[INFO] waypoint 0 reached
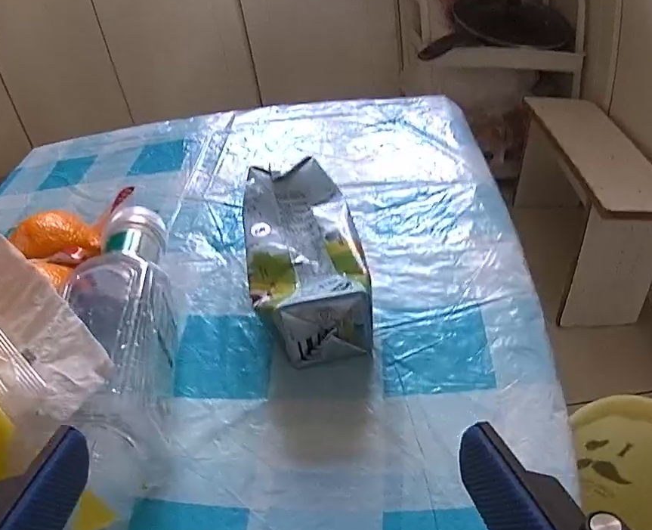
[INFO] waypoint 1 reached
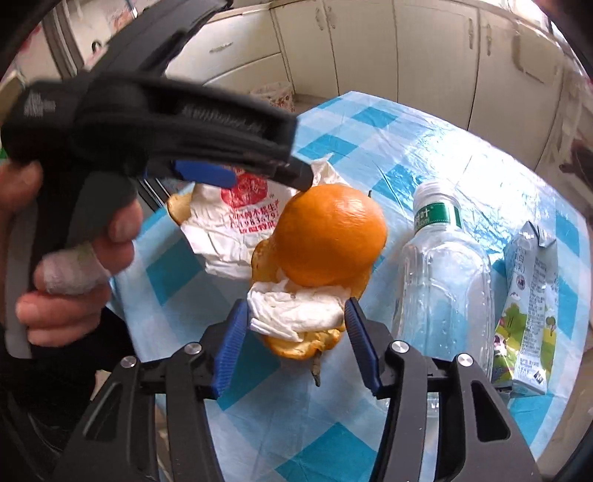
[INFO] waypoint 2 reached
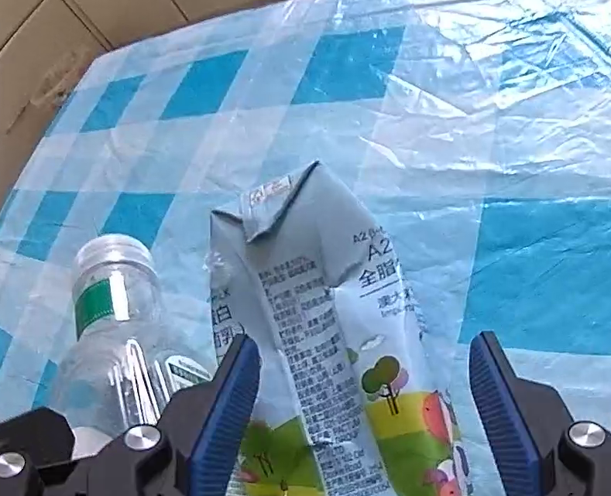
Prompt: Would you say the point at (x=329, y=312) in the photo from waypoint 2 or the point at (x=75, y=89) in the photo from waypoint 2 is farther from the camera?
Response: I think the point at (x=75, y=89) in the photo from waypoint 2.

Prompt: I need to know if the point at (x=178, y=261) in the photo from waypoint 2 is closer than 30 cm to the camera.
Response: Yep

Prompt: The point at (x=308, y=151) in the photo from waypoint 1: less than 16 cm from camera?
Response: Nope

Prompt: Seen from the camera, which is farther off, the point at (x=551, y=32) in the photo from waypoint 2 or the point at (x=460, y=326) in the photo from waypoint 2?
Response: It would be the point at (x=551, y=32) in the photo from waypoint 2.

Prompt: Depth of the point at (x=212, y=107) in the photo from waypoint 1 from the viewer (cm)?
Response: About 6.0 cm.

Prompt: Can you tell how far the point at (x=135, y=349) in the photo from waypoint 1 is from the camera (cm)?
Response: It's 15.6 cm away.

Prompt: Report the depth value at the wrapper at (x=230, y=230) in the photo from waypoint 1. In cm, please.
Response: It's about 19.2 cm away.

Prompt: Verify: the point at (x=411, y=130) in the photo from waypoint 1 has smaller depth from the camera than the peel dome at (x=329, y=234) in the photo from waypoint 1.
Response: Nope

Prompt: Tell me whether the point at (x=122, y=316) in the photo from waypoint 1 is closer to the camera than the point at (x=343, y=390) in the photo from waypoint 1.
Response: Nope

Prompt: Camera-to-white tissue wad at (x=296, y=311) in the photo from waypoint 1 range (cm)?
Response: The white tissue wad at (x=296, y=311) in the photo from waypoint 1 sits about 11.8 cm away.

